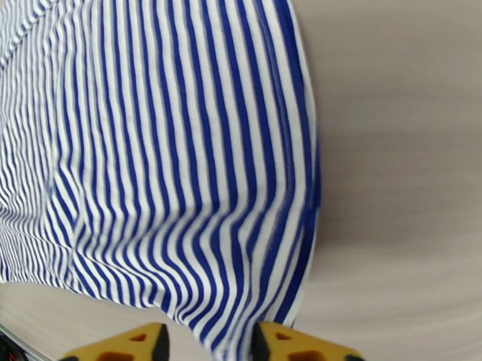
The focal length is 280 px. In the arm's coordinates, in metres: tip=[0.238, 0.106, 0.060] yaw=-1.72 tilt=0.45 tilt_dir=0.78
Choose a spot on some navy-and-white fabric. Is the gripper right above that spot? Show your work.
Navy-and-white fabric: pixel (134, 162)
Spot straight below the gripper: (248, 290)
Gap right in the image ≈ -0.066 m
Gap up in the image ≈ 0.055 m
Image right, in the arm's axes = (cos(yaw), sin(yaw)) = (cos(-1.72), sin(-1.72)) = (-0.149, -0.989)
Image up, in the arm's axes = (-sin(yaw), cos(yaw)) = (0.989, -0.149)
Move = gap right · image right + gap up · image up = -0.066 · (-0.149, -0.989) + 0.055 · (0.989, -0.149) = (0.064, 0.057) m
Target = tip + move = (0.238, 0.106) + (0.064, 0.057) = (0.302, 0.163) m
Length of the move = √(0.064² + 0.057²) = 0.086 m
Lined up (within 0.02 m)? 0.086 ≥ 0.02, so no
